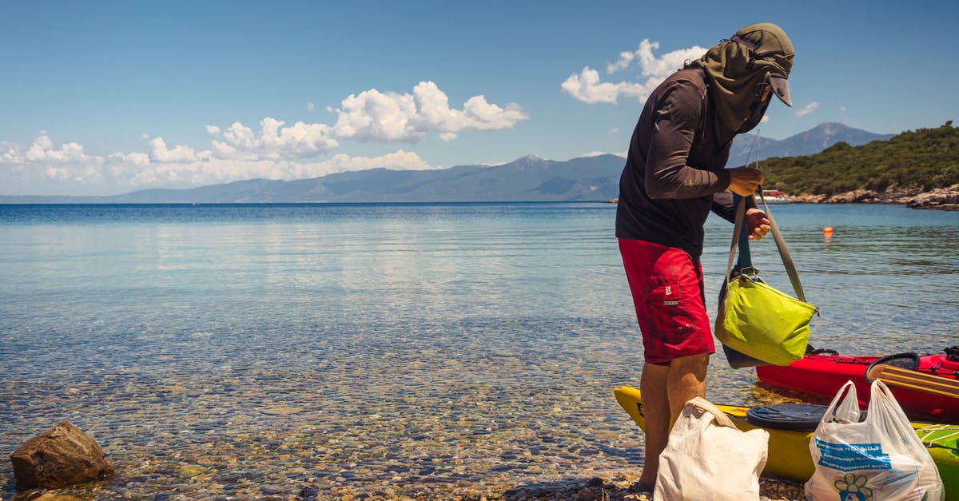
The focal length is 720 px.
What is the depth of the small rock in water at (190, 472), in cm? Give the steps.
Opposite edges: (178, 470), (206, 470)
Actual span ≈ 20.7 cm
Apparent span = 206 − 178 = 28 px
Distance from the camera = focal length × actual span ÷ apparent span = 720 × 20.7 ÷ 28 = 532.3 cm
